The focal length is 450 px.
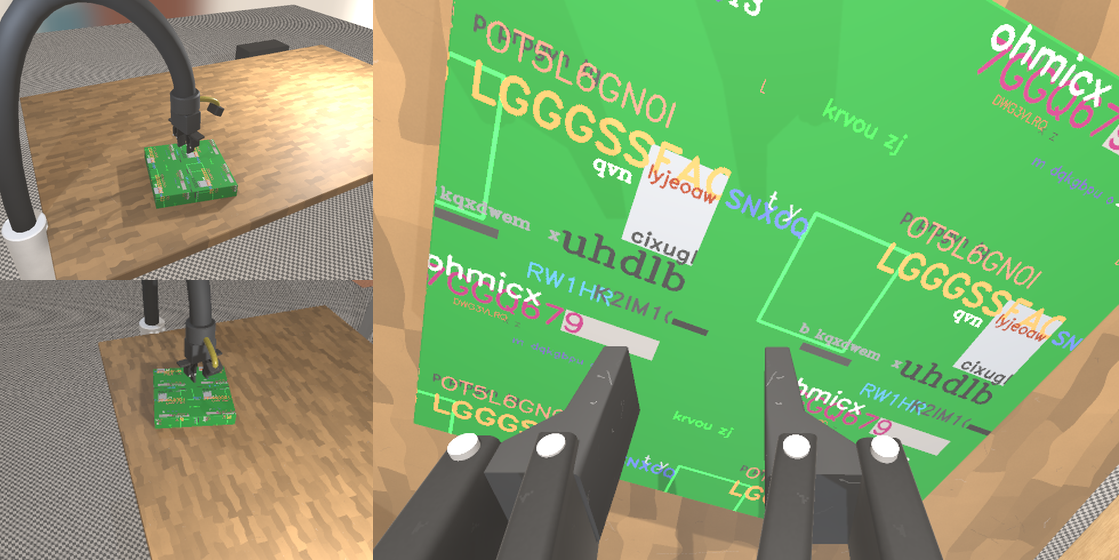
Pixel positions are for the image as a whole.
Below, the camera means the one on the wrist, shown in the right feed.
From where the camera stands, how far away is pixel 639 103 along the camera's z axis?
0.115 m

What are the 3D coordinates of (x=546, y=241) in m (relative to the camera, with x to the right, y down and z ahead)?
(-0.059, -0.011, 0.135)

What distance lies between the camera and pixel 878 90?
0.112m

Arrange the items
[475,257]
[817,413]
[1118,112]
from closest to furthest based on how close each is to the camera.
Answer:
[1118,112] → [475,257] → [817,413]

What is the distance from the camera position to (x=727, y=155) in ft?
0.398

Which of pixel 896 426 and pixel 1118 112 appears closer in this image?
pixel 1118 112

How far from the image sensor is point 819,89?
4.43 inches

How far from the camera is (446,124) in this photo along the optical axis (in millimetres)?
119

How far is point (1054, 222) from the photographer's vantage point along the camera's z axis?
12.8 centimetres

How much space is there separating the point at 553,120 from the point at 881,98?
0.085m

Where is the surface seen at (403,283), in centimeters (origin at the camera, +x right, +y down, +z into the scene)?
(-14.0, 0.1, 18.6)

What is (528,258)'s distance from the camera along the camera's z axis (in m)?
0.138

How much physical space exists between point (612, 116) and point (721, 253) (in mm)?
47

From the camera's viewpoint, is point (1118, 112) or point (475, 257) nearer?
point (1118, 112)

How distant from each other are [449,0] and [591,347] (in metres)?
0.114

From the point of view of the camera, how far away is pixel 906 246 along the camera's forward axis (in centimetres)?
13.3

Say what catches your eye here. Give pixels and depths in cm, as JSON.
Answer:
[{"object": "box", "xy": [773, 212], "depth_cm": 12.9}]

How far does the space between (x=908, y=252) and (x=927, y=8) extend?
0.063 meters
